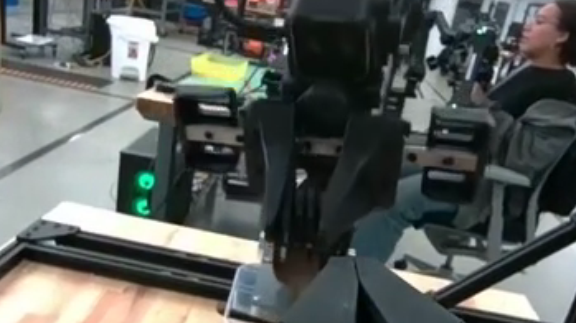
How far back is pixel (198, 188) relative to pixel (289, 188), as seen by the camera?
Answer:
2.36 metres
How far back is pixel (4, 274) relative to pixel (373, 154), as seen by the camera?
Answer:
0.38 metres
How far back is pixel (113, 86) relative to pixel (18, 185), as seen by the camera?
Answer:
2.31 metres
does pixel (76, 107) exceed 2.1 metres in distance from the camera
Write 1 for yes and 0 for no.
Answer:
1
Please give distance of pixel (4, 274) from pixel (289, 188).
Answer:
0.54 metres
